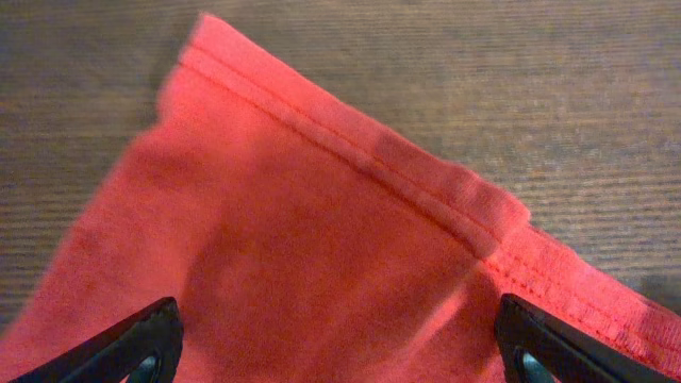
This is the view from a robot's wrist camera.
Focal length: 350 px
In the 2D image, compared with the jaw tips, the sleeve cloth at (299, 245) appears higher.
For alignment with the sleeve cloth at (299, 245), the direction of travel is left.
